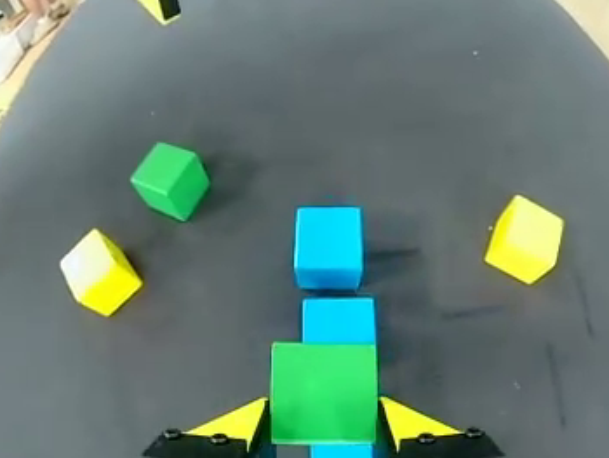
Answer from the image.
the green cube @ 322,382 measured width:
3cm
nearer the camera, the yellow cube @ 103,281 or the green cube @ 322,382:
the green cube
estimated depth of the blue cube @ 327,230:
16cm
